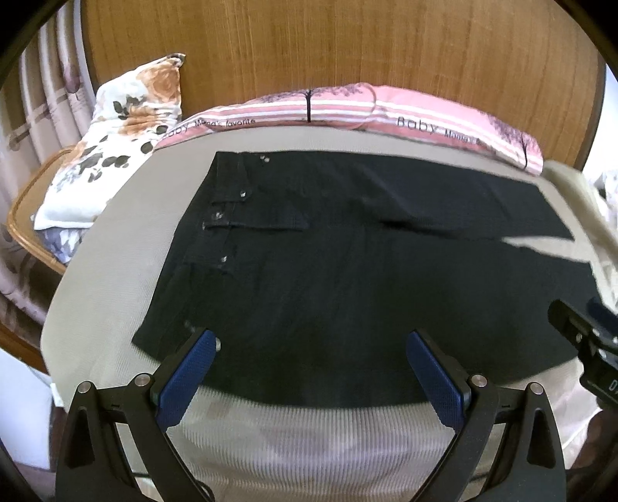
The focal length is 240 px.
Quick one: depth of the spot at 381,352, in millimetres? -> The camera is 188 mm from the spot at 381,352.
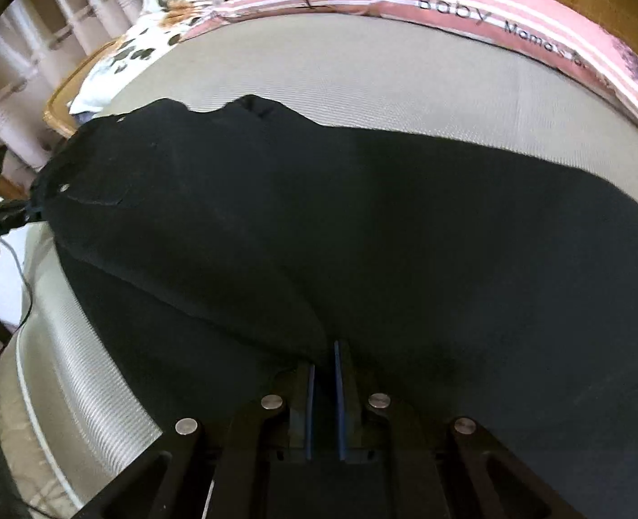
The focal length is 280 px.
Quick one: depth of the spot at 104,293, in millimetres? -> The camera is 166 mm from the spot at 104,293.
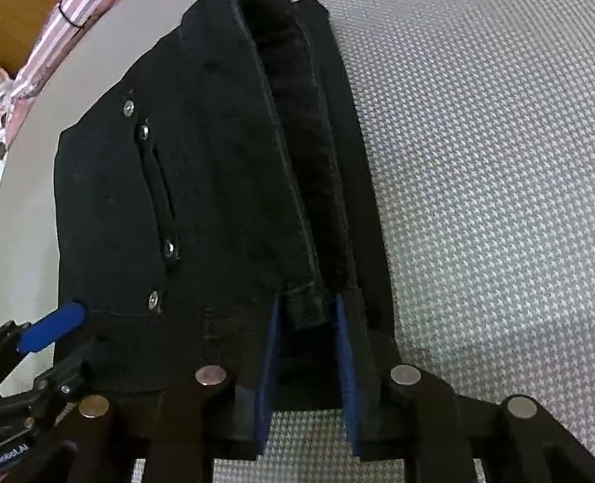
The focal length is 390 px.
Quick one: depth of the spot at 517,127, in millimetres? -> The camera is 123 mm from the spot at 517,127.
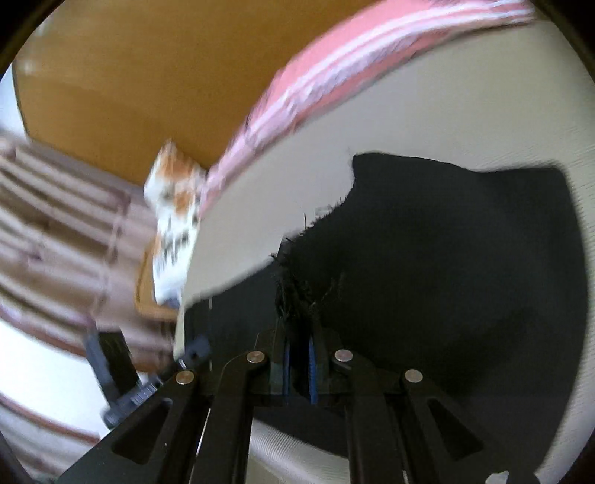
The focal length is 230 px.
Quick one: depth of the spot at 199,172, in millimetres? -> The camera is 817 mm from the spot at 199,172.
